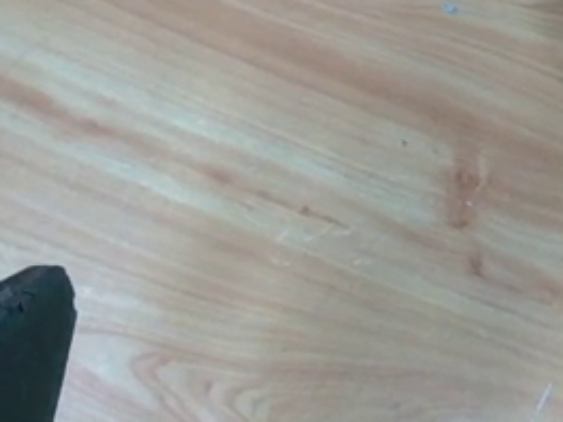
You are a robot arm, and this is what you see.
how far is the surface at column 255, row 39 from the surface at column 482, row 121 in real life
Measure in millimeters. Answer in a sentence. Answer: The actual distance between the surface at column 482, row 121 and the surface at column 255, row 39 is close to 103 millimetres.
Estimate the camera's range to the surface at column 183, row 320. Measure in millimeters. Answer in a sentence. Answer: The camera sees the surface at column 183, row 320 at a depth of 380 millimetres.
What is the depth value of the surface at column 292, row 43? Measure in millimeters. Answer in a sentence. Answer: The surface at column 292, row 43 has a depth from the camera of 389 millimetres.
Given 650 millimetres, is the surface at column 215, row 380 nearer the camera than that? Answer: yes
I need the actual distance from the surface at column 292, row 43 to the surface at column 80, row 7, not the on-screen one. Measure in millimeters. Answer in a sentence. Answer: The Euclidean distance from the surface at column 292, row 43 to the surface at column 80, row 7 measures 88 millimetres.
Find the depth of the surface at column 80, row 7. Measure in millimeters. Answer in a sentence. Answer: The distance from the camera to the surface at column 80, row 7 comes out to 383 millimetres.
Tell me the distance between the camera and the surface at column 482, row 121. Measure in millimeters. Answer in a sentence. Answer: The surface at column 482, row 121 sits 395 millimetres from the camera.
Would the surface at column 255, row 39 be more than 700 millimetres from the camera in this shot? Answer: no
